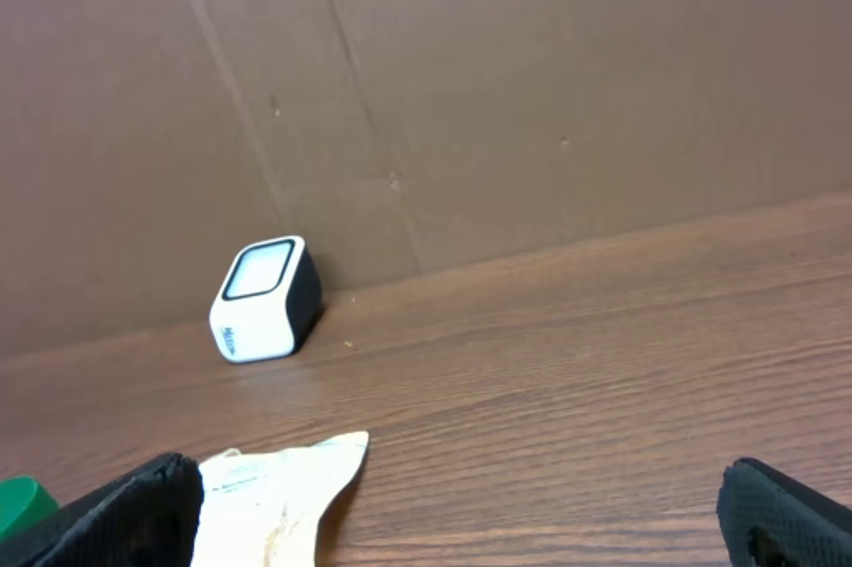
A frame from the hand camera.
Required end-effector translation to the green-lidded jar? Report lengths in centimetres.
left: 25.5, down: 16.6 and forward: 14.5
